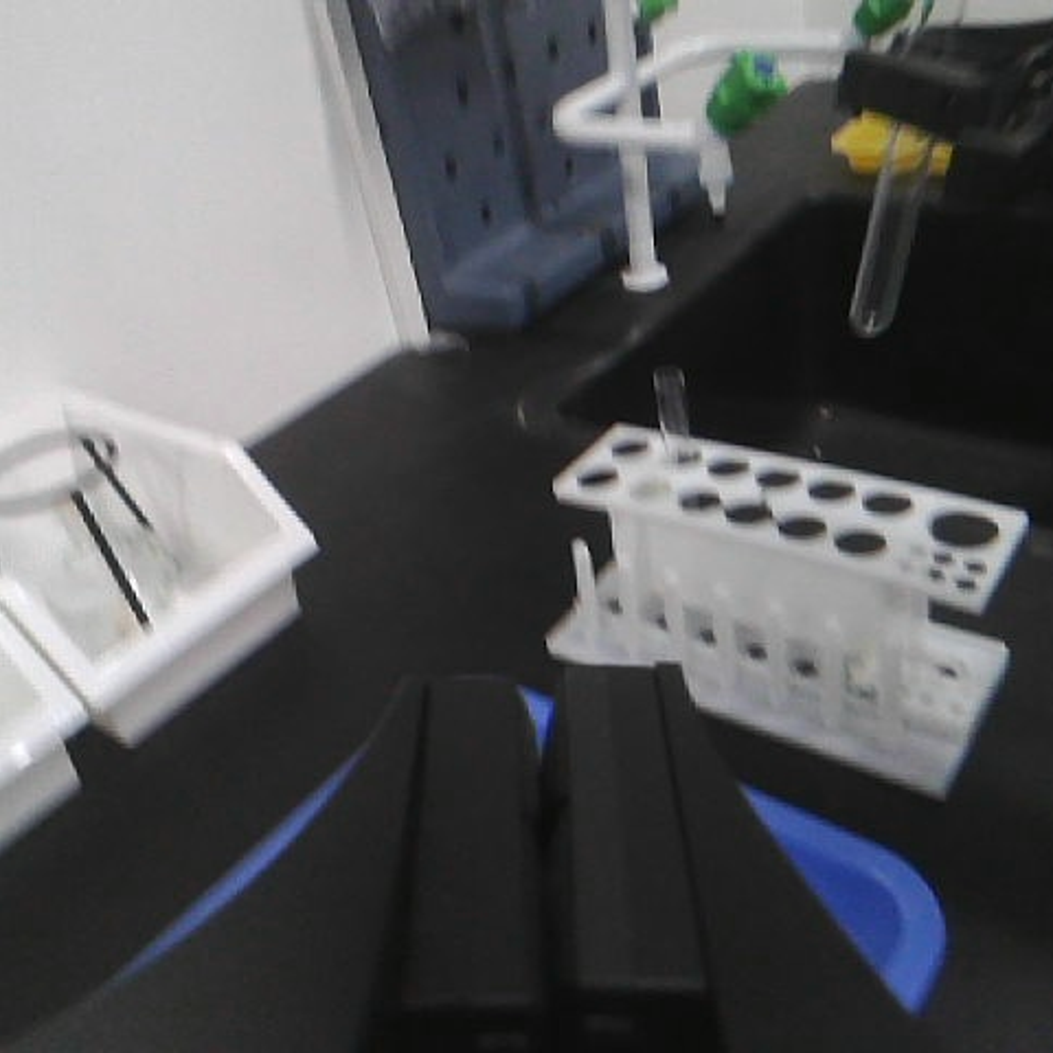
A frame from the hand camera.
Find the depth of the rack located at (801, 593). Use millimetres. 520 millimetres
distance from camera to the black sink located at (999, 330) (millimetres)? 1060 millimetres
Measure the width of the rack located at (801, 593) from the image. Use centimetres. 13.8 centimetres
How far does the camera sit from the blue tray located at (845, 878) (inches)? 17.2 inches
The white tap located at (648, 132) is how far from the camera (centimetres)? 80.4 centimetres
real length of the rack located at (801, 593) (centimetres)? 20.1 centimetres
